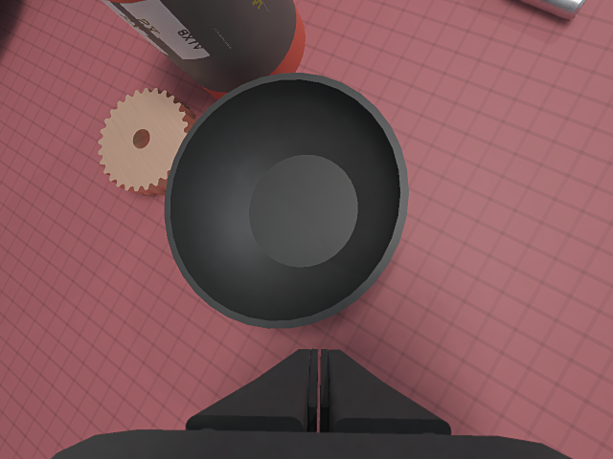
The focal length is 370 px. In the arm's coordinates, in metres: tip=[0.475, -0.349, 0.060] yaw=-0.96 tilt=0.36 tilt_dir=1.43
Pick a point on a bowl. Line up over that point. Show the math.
Bowl: pixel (286, 200)
Going straight down, the gripper lands at: (352, 342)
Offset right in the image ~ -0.032 m
Offset up in the image ~ 0.068 m
Image right, in the arm's axes = (cos(yaw), sin(yaw)) = (cos(-0.96), sin(-0.96)) = (0.574, -0.819)
Image up, in the arm's axes = (-sin(yaw), cos(yaw)) = (0.819, 0.574)
Move = offset right * image right + offset up * image up = -0.032 * (0.574, -0.819) + 0.068 * (0.819, 0.574) = (0.037, 0.065) m
Target = tip + move = (0.475, -0.349) + (0.037, 0.065) = (0.512, -0.284) m
Length of the move = sqrt(0.037**2 + 0.065**2) = 0.075 m
Lined up to begin with (within 0.02 m)? 0.075 >= 0.02, so no
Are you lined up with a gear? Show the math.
Gear: pixel (134, 136)
Going straight down, the gripper lands at: (352, 342)
Offset right in the image ~ -0.117 m
Offset up in the image ~ 0.104 m
Image right, in the arm's axes = (cos(yaw), sin(yaw)) = (cos(-0.96), sin(-0.96)) = (0.574, -0.819)
Image up, in the arm's axes = (-sin(yaw), cos(yaw)) = (0.819, 0.574)
Move = offset right * image right + offset up * image up = -0.117 * (0.574, -0.819) + 0.104 * (0.819, 0.574) = (0.018, 0.156) m
Target = tip + move = (0.475, -0.349) + (0.018, 0.156) = (0.493, -0.193) m
Length of the move = sqrt(0.018**2 + 0.156**2) = 0.157 m
Lined up (within 0.02 m)? 0.157 >= 0.02, so no
